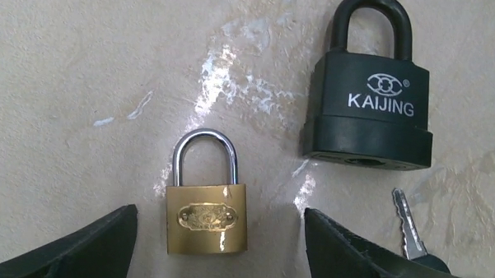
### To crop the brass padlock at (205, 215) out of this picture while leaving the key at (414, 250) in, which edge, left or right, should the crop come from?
left

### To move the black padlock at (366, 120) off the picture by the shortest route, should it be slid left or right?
right

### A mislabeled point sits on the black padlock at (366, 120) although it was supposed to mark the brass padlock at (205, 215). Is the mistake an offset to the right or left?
right

